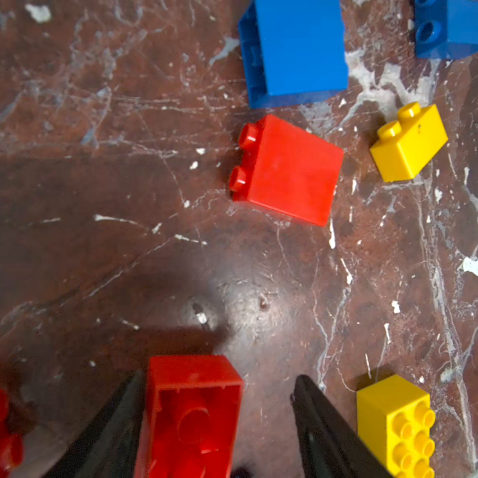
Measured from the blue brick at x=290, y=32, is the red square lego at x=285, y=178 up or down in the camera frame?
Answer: down
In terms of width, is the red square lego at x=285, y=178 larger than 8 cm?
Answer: no
